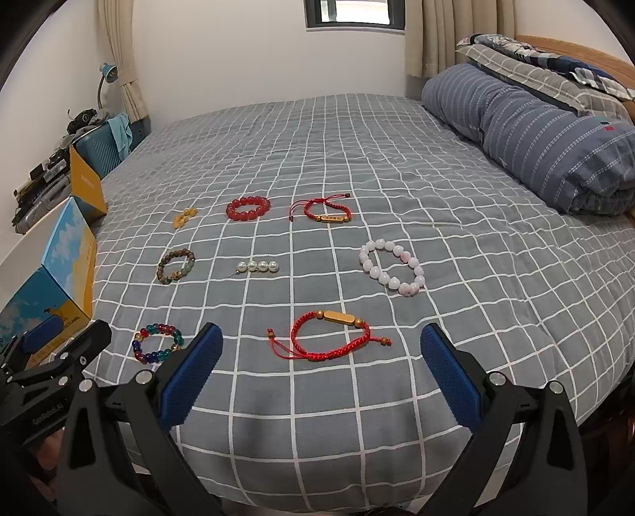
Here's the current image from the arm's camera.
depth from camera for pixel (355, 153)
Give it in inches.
22.1in
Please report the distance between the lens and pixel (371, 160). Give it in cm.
51.8cm
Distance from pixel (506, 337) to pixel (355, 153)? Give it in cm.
52.0cm
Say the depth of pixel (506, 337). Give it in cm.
17.8cm
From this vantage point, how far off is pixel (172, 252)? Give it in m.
0.296m
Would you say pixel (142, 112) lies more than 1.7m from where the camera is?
Nope
